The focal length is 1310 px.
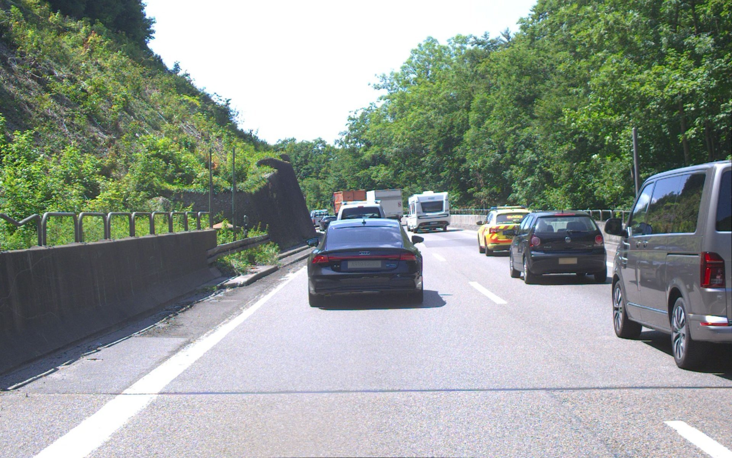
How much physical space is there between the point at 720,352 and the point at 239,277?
19449mm

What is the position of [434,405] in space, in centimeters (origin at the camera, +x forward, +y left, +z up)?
(1040, -56, -143)

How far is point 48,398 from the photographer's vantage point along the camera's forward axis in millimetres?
10952

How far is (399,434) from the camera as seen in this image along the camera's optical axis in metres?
9.09

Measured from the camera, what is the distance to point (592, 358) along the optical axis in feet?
44.3

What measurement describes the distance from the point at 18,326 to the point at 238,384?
275cm

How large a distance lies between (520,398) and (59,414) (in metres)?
3.71

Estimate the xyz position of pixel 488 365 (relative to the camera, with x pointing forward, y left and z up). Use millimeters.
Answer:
(13100, -1259, -1406)

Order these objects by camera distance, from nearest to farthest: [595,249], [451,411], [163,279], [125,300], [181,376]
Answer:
[451,411] → [181,376] → [125,300] → [163,279] → [595,249]

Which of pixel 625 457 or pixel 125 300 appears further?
pixel 125 300

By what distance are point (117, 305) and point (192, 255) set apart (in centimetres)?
710

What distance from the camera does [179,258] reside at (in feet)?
77.9

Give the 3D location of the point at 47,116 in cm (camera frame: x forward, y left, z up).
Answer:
(4575, 1105, 375)

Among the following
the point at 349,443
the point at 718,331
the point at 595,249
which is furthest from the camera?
the point at 595,249

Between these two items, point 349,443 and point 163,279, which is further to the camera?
point 163,279

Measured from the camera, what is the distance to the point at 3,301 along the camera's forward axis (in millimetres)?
12681

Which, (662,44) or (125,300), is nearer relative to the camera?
(125,300)

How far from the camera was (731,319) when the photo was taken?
35.9 feet

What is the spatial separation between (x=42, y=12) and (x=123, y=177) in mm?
19366

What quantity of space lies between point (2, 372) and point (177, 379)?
160 cm

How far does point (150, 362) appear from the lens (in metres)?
13.8

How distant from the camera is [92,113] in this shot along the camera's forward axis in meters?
49.3

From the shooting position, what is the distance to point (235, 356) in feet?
46.5
